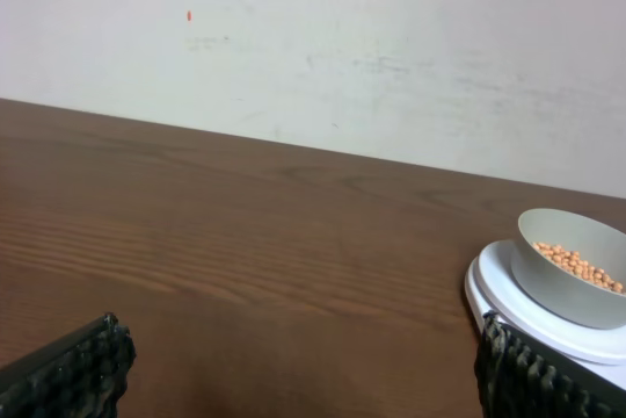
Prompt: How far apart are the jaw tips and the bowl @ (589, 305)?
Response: About 27.6 cm

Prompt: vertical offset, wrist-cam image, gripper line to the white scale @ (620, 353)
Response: Down 15.2 cm

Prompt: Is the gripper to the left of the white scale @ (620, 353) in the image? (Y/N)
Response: Y

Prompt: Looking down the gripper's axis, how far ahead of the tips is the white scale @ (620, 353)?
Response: About 13.7 cm

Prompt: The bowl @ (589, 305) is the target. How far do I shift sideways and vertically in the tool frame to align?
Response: Right 20.7 cm, then down 11.2 cm

